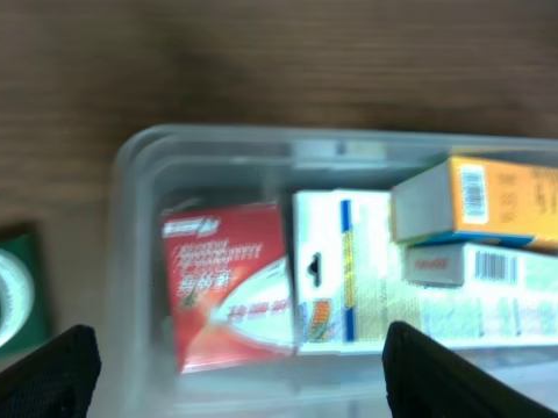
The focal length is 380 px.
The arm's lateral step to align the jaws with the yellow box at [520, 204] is 151 millimetres right.
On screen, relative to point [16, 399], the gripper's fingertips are higher.
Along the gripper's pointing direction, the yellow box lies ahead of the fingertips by 106 millimetres.
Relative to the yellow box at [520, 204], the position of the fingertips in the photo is lower.
